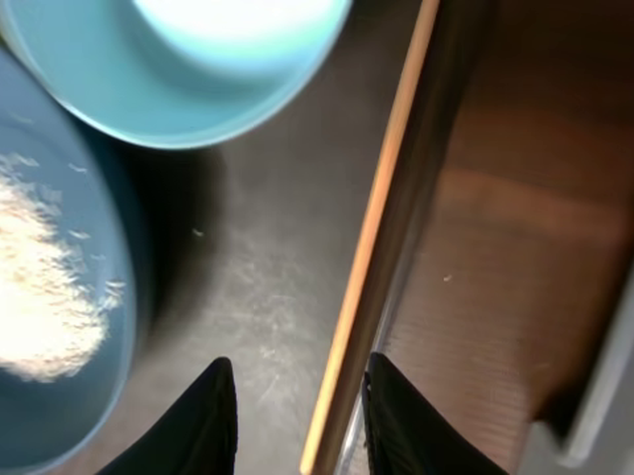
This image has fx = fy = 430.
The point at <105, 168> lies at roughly 14.3 centimeters from the camera.
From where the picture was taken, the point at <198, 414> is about 7.0 centimeters away.
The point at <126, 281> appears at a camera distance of 15.0 centimeters.
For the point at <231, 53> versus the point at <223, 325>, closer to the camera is the point at <231, 53>.
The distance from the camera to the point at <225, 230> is 18.9 centimeters.
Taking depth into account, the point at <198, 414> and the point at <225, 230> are 12.6 centimeters apart.
